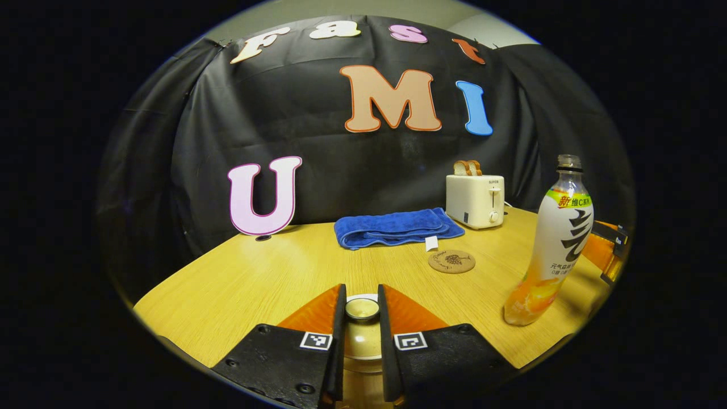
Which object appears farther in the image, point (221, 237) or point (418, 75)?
point (221, 237)

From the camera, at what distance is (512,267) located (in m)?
0.225

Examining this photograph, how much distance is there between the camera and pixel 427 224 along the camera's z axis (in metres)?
0.458

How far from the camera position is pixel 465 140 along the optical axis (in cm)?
59.4

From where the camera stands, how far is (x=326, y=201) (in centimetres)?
62.3

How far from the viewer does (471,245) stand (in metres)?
0.349

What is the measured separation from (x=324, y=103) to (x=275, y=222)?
1.626ft

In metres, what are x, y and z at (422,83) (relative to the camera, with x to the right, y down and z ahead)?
(0.226, -0.543, 0.516)

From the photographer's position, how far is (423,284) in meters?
0.240

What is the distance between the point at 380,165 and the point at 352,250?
1.141 ft

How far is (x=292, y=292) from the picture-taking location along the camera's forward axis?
0.782ft

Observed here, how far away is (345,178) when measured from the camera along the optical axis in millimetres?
607

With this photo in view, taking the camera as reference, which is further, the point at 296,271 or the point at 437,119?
the point at 437,119

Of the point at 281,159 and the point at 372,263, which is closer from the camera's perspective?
the point at 372,263

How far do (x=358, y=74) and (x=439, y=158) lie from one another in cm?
46.8

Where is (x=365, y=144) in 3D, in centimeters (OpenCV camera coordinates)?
(0.7, -24.2, 57.6)

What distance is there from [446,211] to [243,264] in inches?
24.92

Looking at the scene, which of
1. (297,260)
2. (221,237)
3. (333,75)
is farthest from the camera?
(221,237)

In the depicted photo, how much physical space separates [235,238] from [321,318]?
0.580 m

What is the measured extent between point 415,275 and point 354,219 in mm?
287

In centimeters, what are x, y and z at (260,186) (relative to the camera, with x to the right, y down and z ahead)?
(-37.5, -8.6, 58.2)

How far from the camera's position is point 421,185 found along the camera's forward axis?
62.2 cm

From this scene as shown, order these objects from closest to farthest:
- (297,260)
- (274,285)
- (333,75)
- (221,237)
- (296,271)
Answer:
(274,285) → (296,271) → (297,260) → (333,75) → (221,237)
